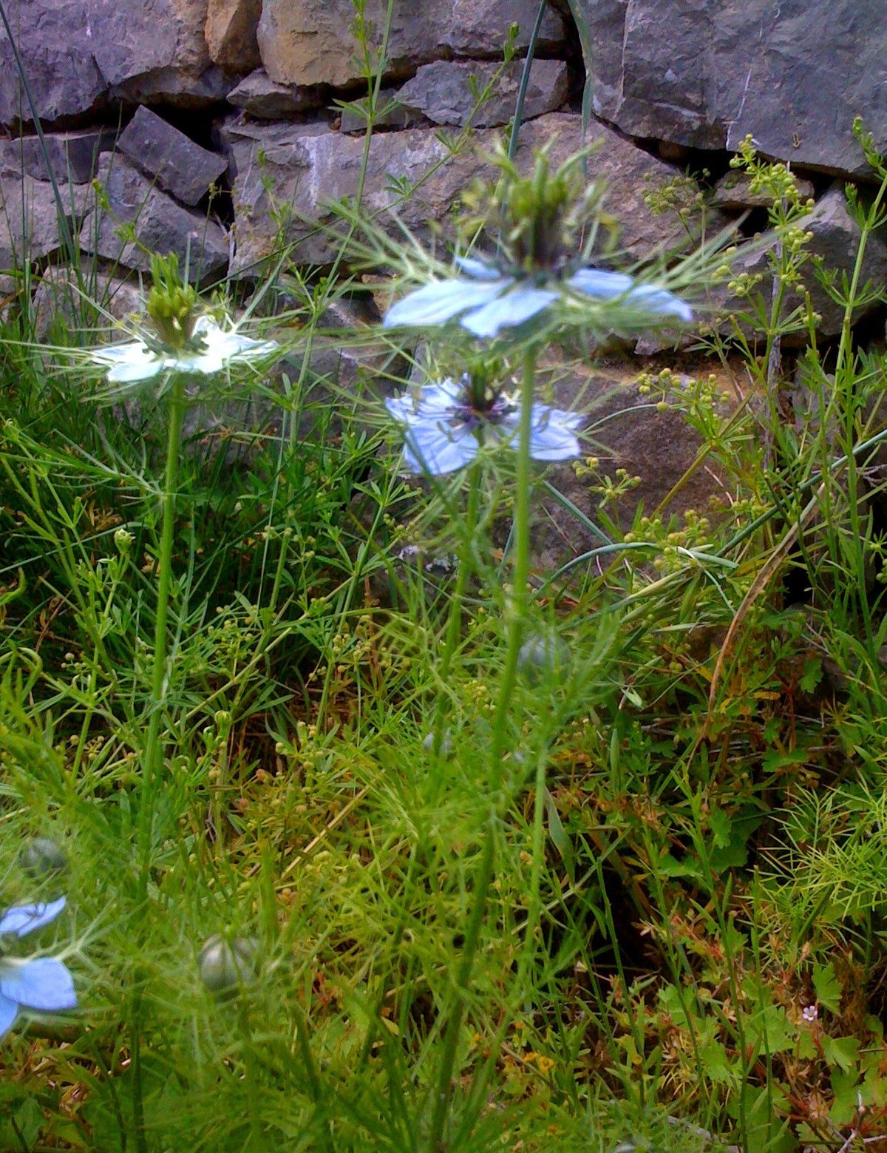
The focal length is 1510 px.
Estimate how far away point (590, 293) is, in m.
0.27
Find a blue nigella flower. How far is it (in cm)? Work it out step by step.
Pixel: (523, 298)
Edge pixels: (385, 313), (682, 300)
Span in the image = sqrt((682 - 385)^2 + (313 - 300)^2) = 297 px
True span: about 5.3 cm
Depth = focal length * true span / span in the image = 1510 * 5.3 / 297 = 26.9 cm
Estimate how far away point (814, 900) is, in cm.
44.2
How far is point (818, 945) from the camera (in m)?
0.45
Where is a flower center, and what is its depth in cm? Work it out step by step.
Pixel: (173, 307)
Edge pixels: (160, 256), (182, 350)
Span in the image = sqrt((182 - 160)^2 + (350 - 256)^2) = 97 px
True span: about 2.2 cm
Depth = focal length * true span / span in the image = 1510 * 2.2 / 97 = 34.2 cm
